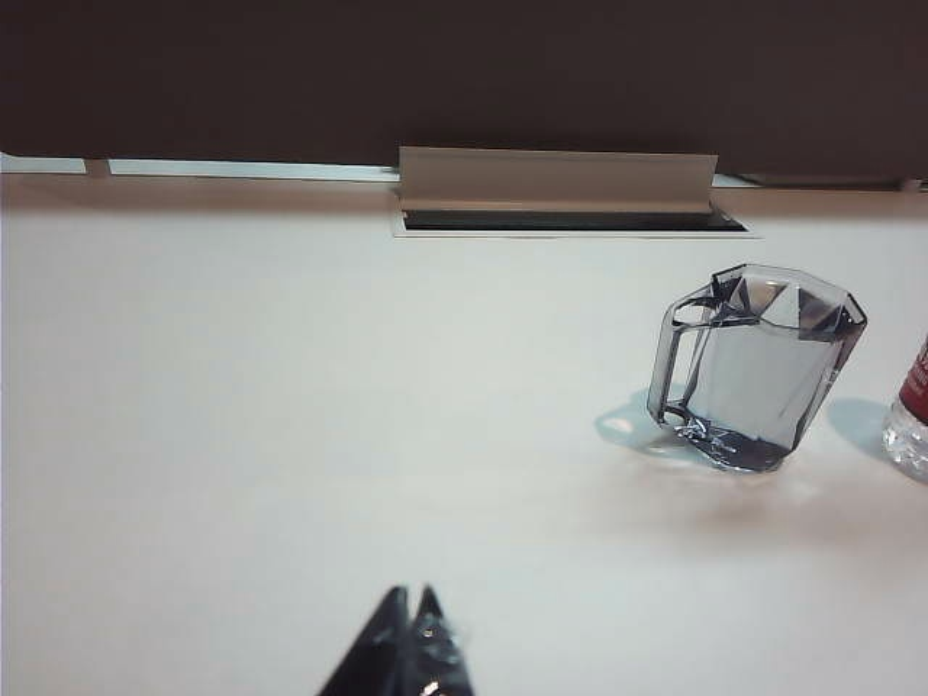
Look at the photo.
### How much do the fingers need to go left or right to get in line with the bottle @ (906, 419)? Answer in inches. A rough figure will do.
Probably 11 in to the right.

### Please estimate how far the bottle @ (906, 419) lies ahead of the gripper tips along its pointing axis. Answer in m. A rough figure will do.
Roughly 0.27 m.

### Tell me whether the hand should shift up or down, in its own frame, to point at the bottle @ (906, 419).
Shift down.

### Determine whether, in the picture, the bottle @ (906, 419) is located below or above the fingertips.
In the picture, the bottle @ (906, 419) is above the fingertips.

